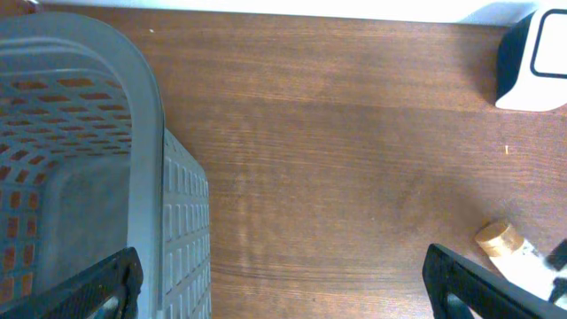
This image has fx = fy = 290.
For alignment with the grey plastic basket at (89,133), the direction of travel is left.
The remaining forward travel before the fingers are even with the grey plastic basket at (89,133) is ten inches.
